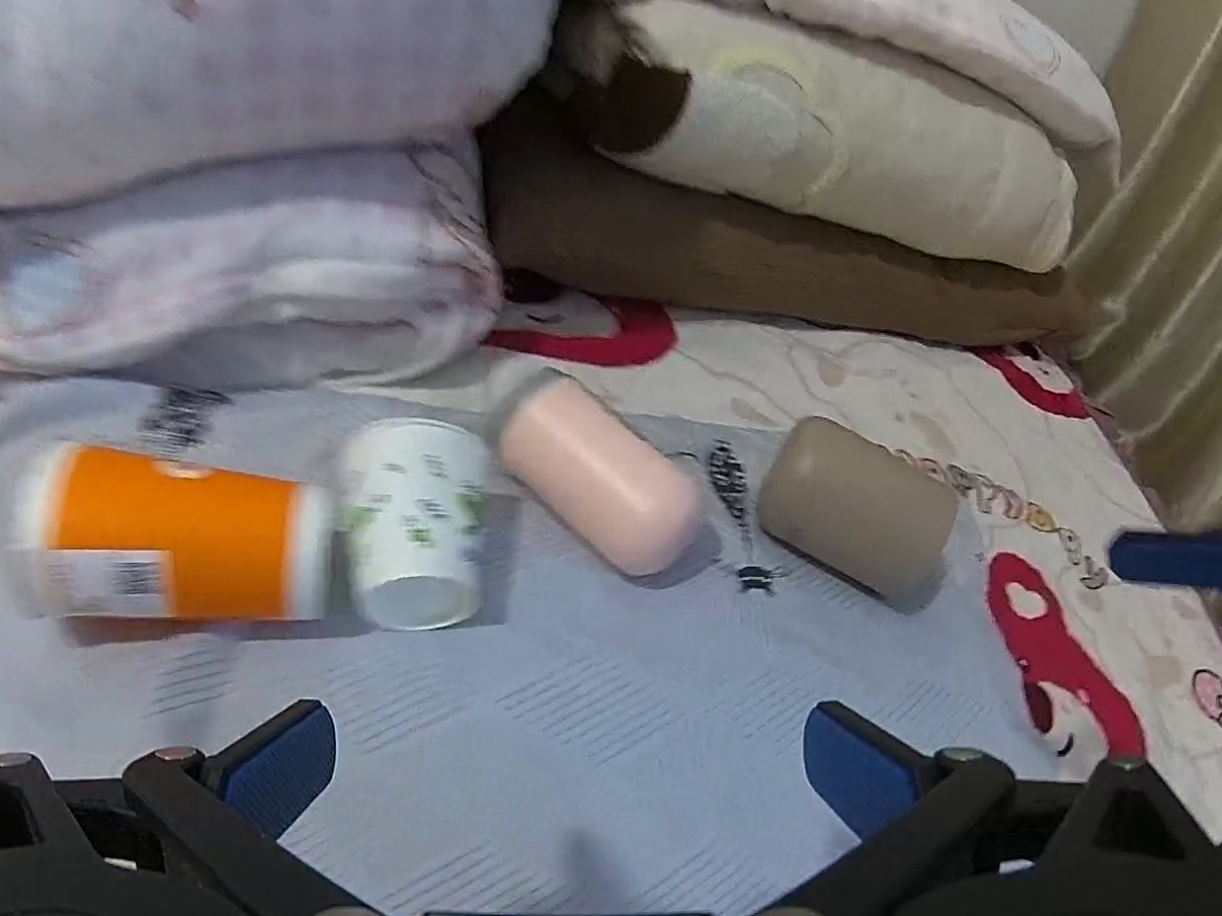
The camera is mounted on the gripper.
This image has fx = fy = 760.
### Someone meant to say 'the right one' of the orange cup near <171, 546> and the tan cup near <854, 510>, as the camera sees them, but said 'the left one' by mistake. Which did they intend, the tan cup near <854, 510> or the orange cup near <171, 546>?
The tan cup

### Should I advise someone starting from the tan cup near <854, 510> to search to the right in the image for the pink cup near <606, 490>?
No

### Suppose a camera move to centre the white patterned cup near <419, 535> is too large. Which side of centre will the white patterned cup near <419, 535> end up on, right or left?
Right

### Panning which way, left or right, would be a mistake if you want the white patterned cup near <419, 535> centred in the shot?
Right

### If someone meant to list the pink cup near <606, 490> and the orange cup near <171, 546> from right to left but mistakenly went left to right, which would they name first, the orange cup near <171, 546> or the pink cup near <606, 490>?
The orange cup

